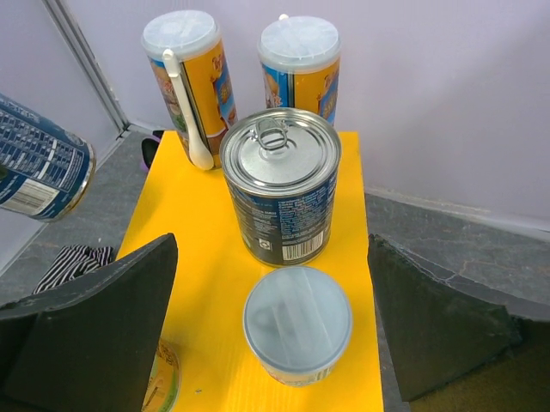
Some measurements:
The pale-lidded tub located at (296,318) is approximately 66 millimetres in width.
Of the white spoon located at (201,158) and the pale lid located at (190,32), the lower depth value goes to the pale lid.
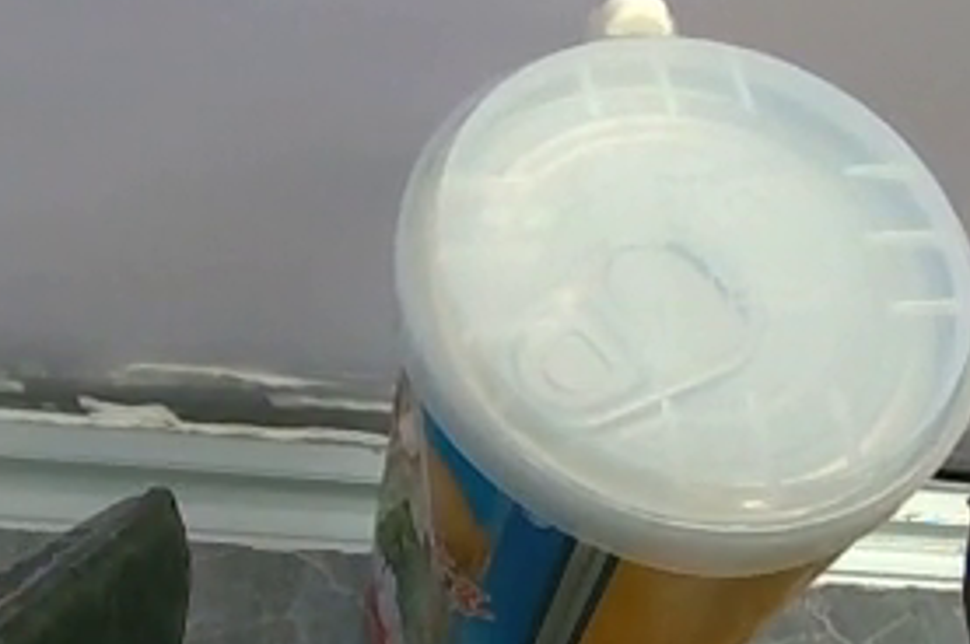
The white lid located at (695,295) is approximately 63 millimetres in width.
